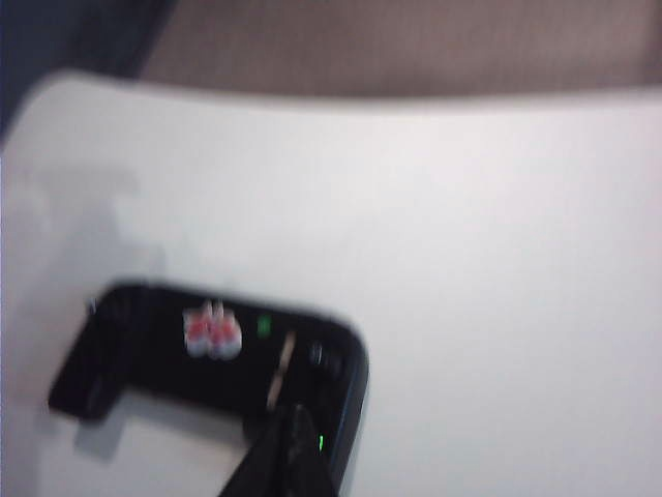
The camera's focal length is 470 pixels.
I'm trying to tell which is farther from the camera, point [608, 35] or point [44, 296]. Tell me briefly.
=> For point [608, 35] versus point [44, 296], the deeper object is point [608, 35].
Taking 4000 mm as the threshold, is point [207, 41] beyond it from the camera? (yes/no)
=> no
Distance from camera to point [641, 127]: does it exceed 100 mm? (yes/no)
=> yes
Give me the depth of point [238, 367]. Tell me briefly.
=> Relative to the camera, point [238, 367] sits at a depth of 311 mm.
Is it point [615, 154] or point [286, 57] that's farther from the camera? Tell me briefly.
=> Of the two, point [615, 154] and point [286, 57], the farther is point [286, 57].
